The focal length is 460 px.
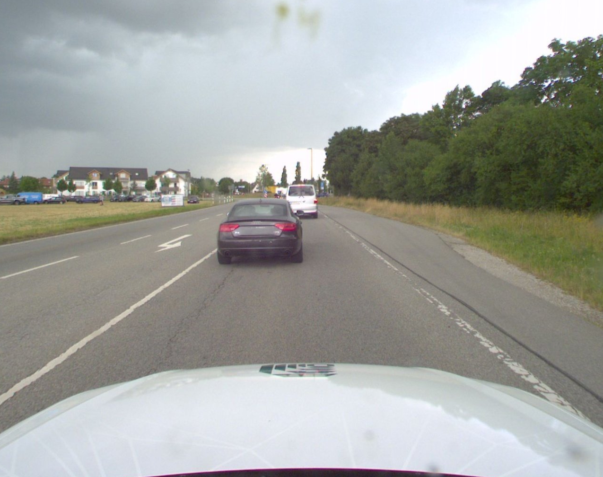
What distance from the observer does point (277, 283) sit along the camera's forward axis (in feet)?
25.3

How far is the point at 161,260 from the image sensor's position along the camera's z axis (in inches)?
423

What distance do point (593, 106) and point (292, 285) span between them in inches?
765

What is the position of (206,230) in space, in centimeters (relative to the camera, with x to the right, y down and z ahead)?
(-412, -40, 1975)

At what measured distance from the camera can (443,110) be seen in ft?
158

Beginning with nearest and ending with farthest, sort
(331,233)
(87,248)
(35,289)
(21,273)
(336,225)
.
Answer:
(35,289)
(21,273)
(87,248)
(331,233)
(336,225)

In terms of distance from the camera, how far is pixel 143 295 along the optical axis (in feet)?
23.2

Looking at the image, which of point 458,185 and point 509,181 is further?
point 458,185

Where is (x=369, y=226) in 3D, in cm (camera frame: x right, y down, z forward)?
(291, -56, 2017)

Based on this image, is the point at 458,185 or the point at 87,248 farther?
the point at 458,185

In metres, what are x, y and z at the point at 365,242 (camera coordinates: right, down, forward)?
(1.88, 0.07, 13.77)

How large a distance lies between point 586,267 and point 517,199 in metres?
16.8

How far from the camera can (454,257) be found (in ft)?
35.2

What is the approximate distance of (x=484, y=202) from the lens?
2903 cm

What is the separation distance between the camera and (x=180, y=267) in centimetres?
963

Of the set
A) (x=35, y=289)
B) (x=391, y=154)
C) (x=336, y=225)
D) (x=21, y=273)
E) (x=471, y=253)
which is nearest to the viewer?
(x=35, y=289)

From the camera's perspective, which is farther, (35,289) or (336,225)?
(336,225)

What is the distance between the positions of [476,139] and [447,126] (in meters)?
24.3

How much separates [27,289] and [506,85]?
51364 mm

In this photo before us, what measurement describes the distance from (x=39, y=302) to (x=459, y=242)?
12.3 meters

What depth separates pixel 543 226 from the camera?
17.4 metres

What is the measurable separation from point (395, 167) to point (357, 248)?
118 feet

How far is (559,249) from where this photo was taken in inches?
461
